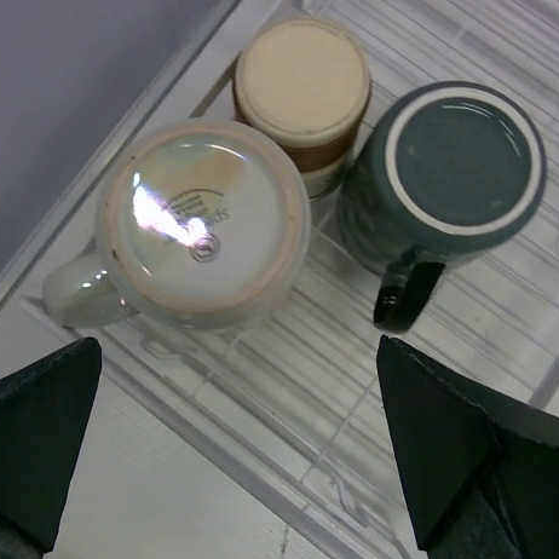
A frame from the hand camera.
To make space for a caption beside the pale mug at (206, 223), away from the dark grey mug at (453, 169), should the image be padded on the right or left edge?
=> left
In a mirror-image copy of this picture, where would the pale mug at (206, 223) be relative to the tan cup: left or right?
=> right
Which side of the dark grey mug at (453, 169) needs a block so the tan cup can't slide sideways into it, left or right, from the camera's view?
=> left
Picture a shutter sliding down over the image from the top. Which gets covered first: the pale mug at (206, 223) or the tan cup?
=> the tan cup
